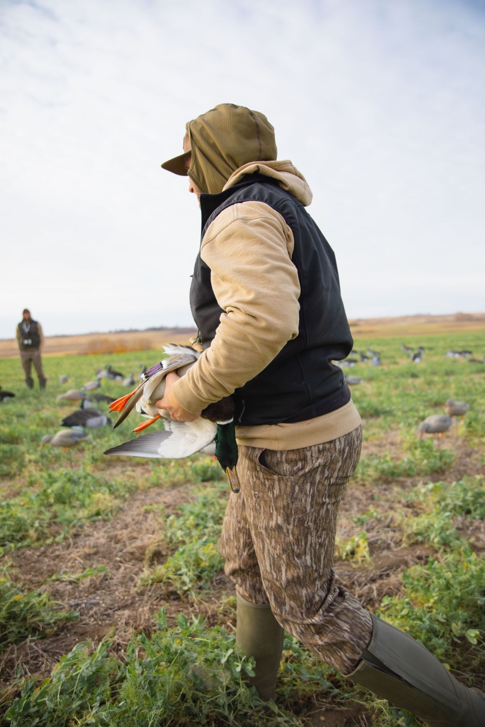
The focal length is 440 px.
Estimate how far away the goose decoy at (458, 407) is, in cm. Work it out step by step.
Endpoints: (444, 407), (469, 407)
True span: about 36.0 cm
Span in pixels = 469 - 444 = 25 px
Depth = focal length * true span / span in pixels = 440 * 36.0 / 25 = 633.6 cm
